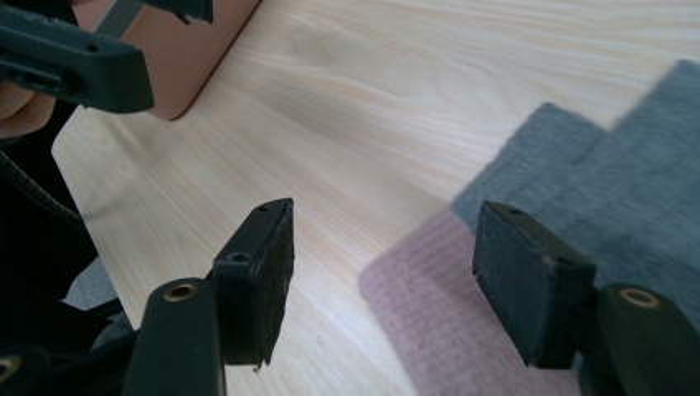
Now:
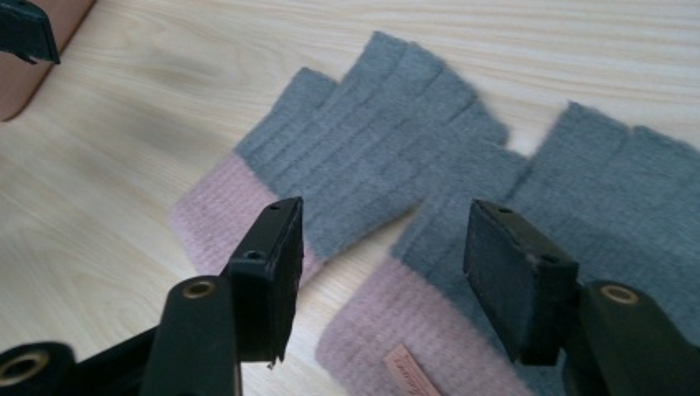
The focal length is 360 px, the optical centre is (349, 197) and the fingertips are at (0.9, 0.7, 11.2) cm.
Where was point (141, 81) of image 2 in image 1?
[309, 92]
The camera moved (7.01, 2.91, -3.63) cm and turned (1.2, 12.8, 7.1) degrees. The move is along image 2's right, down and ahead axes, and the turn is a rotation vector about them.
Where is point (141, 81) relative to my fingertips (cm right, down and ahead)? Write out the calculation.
Match in image 1: (309, 92)
Lens distortion: small
With the camera's turn undone = (309, 92) rotated by (-1.2, -12.8, -7.1) degrees = (212, 106)
Parallax in x = 212 − 141 = 71 px
Pixels from centre = 212 − 349 = -137 px
Depth = (focal length × move right − pixels from centre × move ahead) / parallax = (360 × 7.01 − (-137) × (-3.63)) / 71 = (2523.6 − 497.31) / 71 = 2026.29 / 71 = 28.5 cm
Right of the camera ≈ -16.6 cm
Down from the camera ≈ -9.3 cm
From the fingertips = (right, down, depth) − fingertips = (-16.6, -9.3, 28.5) − (0.9, 0.7, 11.2) = (-17.5, -10.0, 17.3) cm
Would closing now pinch that exact spot? no
